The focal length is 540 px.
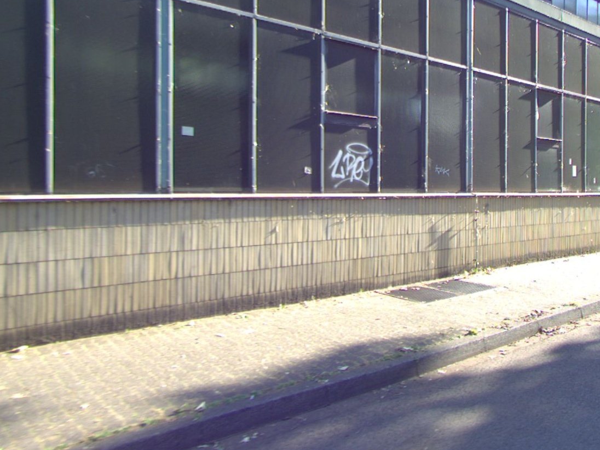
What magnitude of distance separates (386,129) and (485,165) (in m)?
2.35

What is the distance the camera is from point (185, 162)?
18.5 ft

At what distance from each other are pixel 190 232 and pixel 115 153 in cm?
103

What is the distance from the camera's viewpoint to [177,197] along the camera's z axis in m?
5.48

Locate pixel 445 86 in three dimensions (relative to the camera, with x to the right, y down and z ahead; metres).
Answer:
(2.20, -2.00, 7.95)

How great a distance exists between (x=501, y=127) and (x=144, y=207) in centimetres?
618

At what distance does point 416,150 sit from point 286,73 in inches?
94.1

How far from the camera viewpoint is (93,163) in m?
5.08

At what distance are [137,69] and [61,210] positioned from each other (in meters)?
1.45

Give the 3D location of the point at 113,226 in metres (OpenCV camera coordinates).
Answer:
(-1.71, 0.01, 5.12)

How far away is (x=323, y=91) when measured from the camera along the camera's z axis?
6540 millimetres

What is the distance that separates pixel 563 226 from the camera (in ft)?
33.0

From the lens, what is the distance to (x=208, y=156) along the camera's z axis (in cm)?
572

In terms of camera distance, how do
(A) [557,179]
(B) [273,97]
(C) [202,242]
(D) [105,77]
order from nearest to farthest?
(D) [105,77] → (C) [202,242] → (B) [273,97] → (A) [557,179]

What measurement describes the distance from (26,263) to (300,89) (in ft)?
11.0

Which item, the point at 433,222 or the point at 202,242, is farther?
the point at 433,222

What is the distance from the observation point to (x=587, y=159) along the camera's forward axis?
35.1 ft

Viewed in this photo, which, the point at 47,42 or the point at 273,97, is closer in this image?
the point at 47,42

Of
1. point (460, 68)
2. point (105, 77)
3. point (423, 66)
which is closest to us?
point (105, 77)

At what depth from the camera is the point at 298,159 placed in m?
6.46

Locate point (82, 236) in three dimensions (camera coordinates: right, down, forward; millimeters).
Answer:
(-1918, 93, 4986)

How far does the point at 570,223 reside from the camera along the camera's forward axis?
10.2m

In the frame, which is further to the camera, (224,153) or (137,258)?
(224,153)
